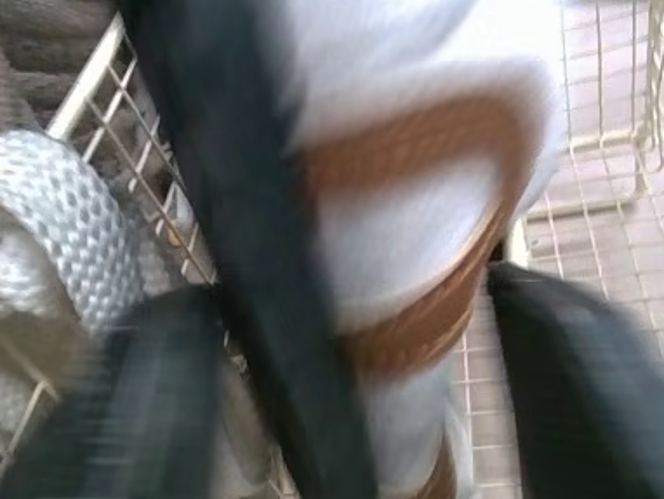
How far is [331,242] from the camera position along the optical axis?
7.1 centimetres

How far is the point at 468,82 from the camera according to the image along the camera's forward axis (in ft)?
0.222

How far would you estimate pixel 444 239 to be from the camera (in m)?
0.074

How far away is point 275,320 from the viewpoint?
74 mm

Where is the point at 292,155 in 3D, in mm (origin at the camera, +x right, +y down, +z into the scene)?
(-4, -9, 66)

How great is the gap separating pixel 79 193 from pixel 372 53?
6.2cm

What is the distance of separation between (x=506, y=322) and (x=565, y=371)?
0.68 inches

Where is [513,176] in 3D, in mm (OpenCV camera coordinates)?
(19, -8, 74)

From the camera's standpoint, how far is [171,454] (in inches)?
2.42

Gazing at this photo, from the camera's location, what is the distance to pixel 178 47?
0.064 metres

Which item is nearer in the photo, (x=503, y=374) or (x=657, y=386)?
(x=657, y=386)

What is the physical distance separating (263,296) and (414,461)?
0.125ft

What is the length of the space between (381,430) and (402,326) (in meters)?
0.016

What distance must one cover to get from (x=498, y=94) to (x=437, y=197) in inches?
0.45

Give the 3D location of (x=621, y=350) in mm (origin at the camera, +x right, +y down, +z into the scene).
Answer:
(30, 10, 74)

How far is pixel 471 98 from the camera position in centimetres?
6.8

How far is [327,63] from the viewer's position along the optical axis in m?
0.064

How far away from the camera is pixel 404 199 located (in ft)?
0.233

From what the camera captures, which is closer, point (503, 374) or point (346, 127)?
point (346, 127)
